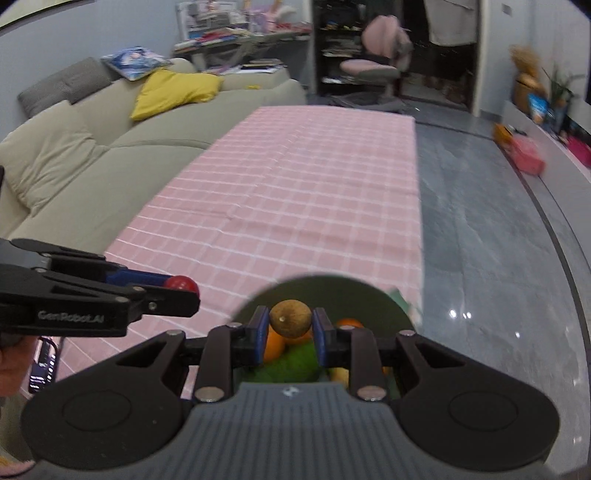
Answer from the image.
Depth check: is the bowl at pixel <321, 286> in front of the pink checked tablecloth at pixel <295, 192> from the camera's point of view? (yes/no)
Yes

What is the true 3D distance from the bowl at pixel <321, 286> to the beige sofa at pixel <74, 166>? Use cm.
They're about 101.6 cm apart.

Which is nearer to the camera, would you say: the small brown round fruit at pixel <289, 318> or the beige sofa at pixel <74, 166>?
The small brown round fruit is the nearer one.

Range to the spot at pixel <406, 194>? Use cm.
Depth: 52.6 cm.

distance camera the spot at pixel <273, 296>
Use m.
Around 0.293 m.

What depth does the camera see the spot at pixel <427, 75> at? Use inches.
Close to 110.9 in.

